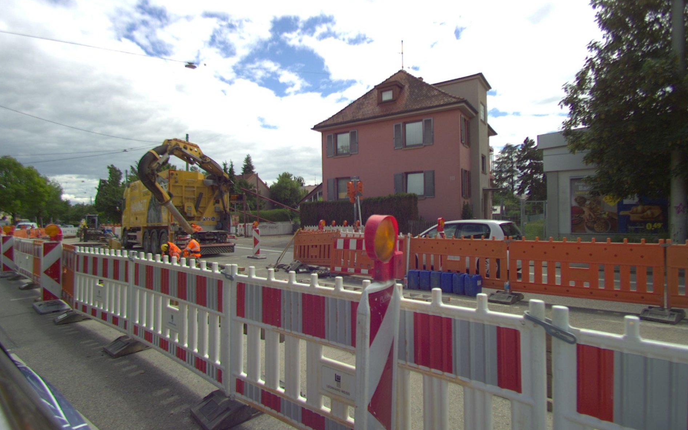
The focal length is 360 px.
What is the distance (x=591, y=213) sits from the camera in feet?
53.2

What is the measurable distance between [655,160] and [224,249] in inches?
602

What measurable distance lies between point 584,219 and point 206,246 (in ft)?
54.4

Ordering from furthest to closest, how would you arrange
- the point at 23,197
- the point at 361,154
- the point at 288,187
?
the point at 288,187 > the point at 23,197 > the point at 361,154

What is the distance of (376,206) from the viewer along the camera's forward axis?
61.7 feet

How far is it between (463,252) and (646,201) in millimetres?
12910

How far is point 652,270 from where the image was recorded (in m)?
5.54

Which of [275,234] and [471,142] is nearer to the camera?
[471,142]

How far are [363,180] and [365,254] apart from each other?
14.2 meters

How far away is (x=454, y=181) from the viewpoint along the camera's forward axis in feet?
64.6

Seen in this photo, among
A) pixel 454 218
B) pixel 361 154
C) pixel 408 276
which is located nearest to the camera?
pixel 408 276

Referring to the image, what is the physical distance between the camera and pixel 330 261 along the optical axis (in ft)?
32.4

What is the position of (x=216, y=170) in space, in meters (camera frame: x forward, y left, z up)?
(14.84, 5.24, 1.80)

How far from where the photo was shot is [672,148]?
9.87 metres

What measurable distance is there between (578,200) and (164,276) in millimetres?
16986

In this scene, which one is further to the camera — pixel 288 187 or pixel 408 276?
pixel 288 187

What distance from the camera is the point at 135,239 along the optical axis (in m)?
20.0

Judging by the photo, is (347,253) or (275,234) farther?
(275,234)

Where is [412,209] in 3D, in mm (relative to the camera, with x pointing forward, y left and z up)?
(17332, -3264, 241)

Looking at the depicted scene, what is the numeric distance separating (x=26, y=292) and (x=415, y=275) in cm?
888

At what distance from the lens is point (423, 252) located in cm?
793

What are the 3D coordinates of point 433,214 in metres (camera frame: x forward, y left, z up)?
(20.32, -5.01, 0.00)

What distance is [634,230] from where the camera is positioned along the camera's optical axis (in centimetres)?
1548
